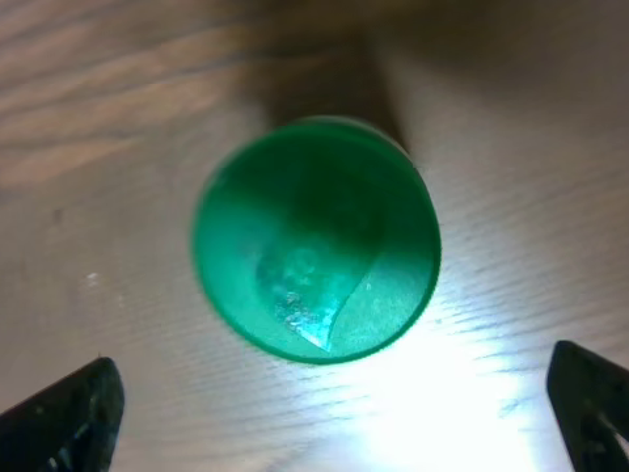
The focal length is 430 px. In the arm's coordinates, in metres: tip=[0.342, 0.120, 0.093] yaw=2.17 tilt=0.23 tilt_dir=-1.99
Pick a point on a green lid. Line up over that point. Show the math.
Green lid: pixel (316, 235)
Where the gripper would land: (332, 351)
Gap right in the image ≈ -0.004 m
Gap up in the image ≈ 0.032 m
Image right, in the arm's axes = (cos(yaw), sin(yaw)) = (cos(2.17), sin(2.17)) = (-0.564, 0.826)
Image up, in the arm's axes = (-sin(yaw), cos(yaw)) = (-0.826, -0.564)
Move = gap right × image right + gap up × image up = -0.004 × (-0.564, 0.826) + 0.032 × (-0.826, -0.564) = (-0.024, -0.021) m
Goal = tip + move = (0.342, 0.120) + (-0.024, -0.021) = (0.318, 0.099) m
Length of the move = √((-0.024)² + (-0.021)²) = 0.032 m
Lined up to begin with (within 0.02 m)? 0.032 ≥ 0.02, so no
